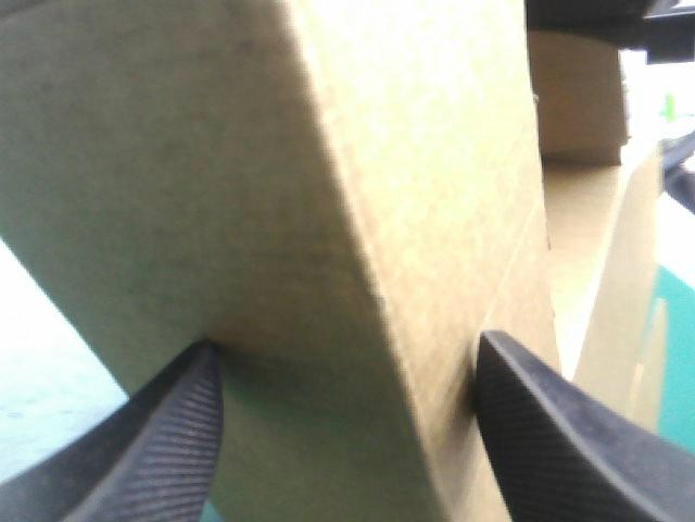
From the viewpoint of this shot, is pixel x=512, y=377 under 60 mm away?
no

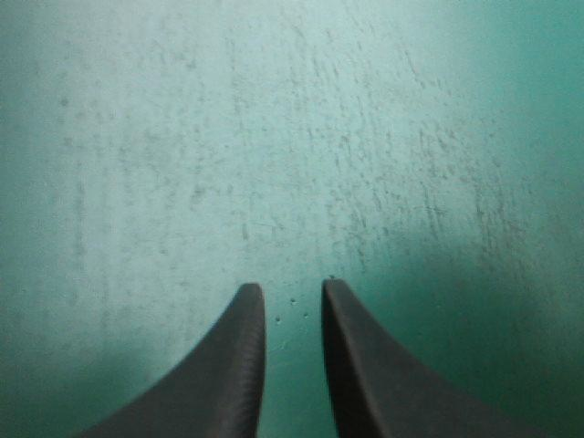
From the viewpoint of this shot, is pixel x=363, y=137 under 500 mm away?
yes

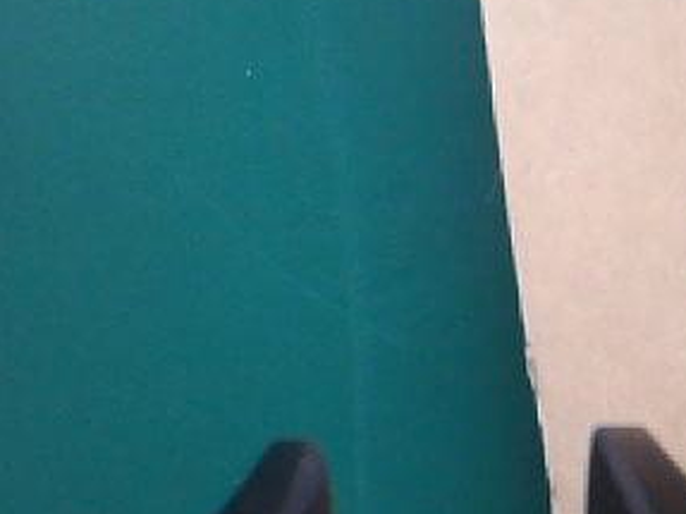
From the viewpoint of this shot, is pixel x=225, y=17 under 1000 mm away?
yes

